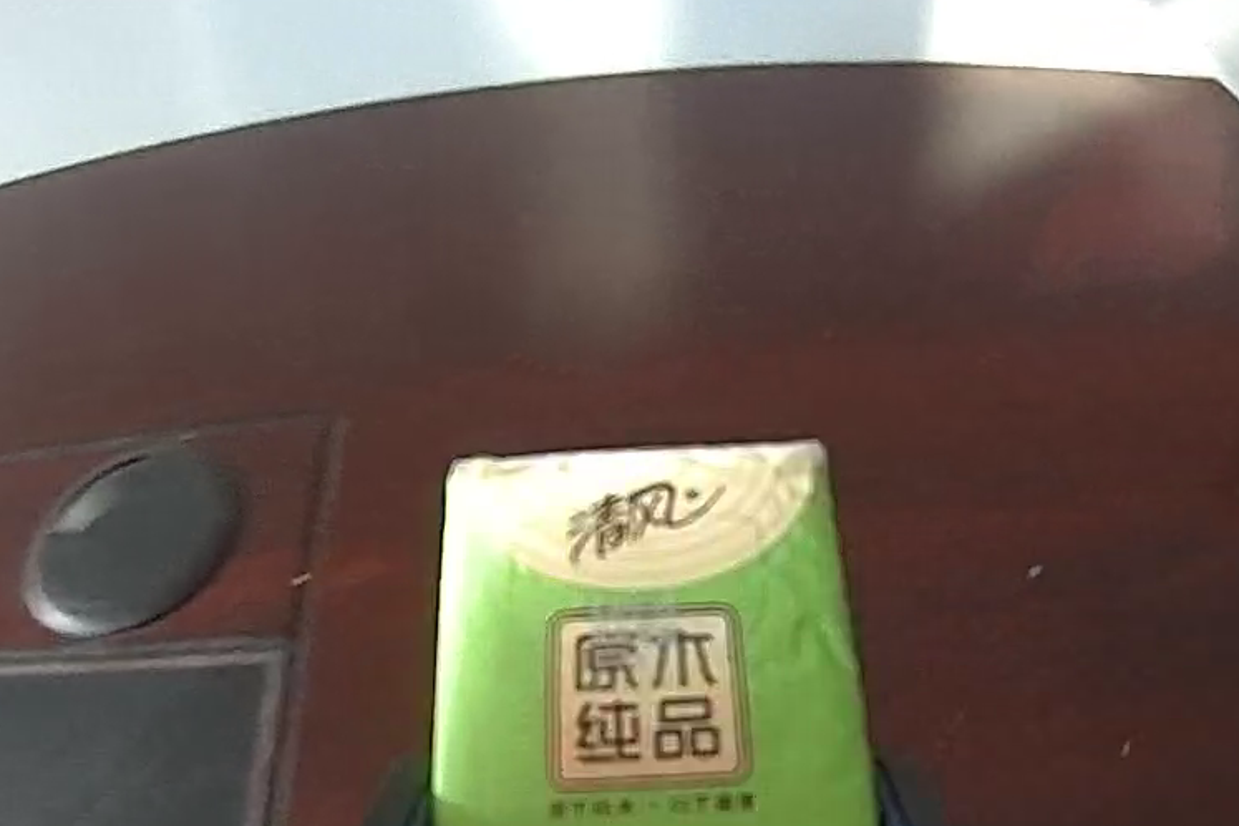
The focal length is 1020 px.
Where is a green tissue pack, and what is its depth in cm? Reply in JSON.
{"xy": [655, 825], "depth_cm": 9.8}
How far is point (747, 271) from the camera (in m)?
0.257
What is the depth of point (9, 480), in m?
0.218
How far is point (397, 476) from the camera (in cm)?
21.2
